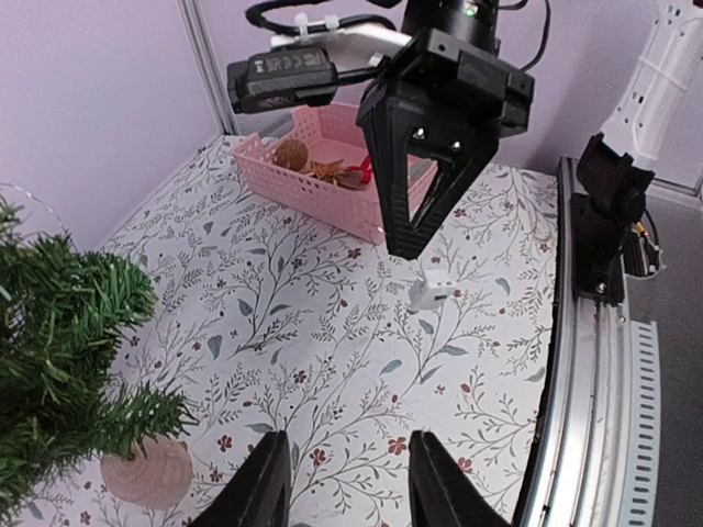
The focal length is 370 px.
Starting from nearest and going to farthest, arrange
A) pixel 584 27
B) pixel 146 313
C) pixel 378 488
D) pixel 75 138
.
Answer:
pixel 146 313
pixel 378 488
pixel 584 27
pixel 75 138

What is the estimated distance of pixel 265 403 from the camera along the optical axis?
356 mm

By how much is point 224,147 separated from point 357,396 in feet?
2.014

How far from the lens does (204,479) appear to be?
0.303 meters

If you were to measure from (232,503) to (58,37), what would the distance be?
27.55 inches

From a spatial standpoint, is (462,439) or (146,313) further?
(462,439)

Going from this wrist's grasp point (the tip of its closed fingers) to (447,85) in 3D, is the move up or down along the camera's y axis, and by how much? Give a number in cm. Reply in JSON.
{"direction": "up", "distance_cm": 13.1}

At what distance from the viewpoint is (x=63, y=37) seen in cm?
41.6

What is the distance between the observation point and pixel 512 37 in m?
0.477

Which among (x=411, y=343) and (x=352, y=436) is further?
(x=411, y=343)

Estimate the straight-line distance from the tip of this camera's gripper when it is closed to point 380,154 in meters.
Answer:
0.141

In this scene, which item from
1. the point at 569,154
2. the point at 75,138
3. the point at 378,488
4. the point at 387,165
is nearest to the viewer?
the point at 387,165

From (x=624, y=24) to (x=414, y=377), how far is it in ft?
1.901

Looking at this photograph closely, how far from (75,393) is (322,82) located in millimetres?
204

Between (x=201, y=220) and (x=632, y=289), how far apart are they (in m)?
0.639

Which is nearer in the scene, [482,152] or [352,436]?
[482,152]

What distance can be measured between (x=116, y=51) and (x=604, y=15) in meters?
0.813

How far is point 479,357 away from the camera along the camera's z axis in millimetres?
360

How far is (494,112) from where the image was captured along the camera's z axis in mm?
162

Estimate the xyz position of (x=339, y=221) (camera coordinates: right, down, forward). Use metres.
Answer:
(-0.011, -0.050, 0.500)

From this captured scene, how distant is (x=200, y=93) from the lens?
742 millimetres

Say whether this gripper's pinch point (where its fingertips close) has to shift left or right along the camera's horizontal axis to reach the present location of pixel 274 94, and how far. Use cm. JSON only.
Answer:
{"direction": "left", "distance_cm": 3.6}

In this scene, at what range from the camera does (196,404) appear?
0.361 metres

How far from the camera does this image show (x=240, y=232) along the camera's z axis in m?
0.547

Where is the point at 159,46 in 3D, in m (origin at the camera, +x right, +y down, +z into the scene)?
(-0.378, -0.426, 0.605)

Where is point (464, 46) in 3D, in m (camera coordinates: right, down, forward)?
(0.052, -0.095, 0.144)

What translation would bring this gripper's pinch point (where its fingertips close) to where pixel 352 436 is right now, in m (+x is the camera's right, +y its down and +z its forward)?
(0.003, 0.114, 0.229)
